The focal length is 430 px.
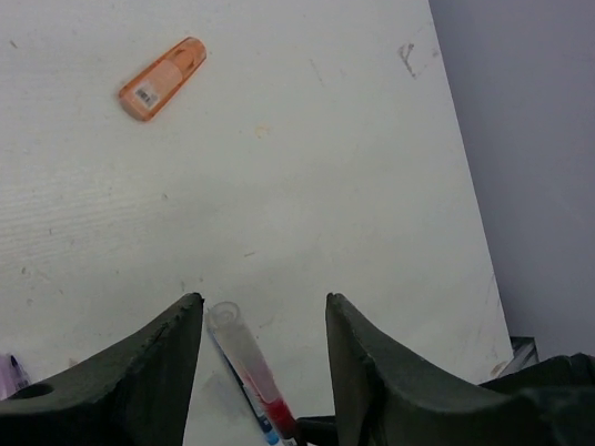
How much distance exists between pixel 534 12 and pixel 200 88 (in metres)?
0.47

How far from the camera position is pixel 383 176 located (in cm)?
48.0

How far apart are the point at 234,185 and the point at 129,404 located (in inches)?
11.26

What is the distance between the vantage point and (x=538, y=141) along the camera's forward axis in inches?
23.31

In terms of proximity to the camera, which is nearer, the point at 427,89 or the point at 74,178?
the point at 74,178

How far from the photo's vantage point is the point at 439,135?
0.57 m

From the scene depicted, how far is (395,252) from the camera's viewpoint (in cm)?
47.8

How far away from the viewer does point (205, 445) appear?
30.4cm

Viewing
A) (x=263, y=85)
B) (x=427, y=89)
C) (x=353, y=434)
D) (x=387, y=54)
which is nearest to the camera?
(x=353, y=434)

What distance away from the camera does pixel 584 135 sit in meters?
0.55

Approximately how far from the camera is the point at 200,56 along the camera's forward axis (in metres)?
0.34

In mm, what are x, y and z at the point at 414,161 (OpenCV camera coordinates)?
(141, -74, 525)

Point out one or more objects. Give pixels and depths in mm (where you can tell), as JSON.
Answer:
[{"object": "clear plastic cap", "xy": [228, 318]}, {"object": "orange highlighter", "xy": [161, 79], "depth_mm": 307}]

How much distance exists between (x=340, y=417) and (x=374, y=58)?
0.46 metres

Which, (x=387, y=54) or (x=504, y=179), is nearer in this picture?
(x=387, y=54)

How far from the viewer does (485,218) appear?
667 millimetres

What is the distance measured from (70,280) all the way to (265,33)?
0.27m

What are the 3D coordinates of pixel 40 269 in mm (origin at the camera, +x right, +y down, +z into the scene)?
(-153, 27, 253)
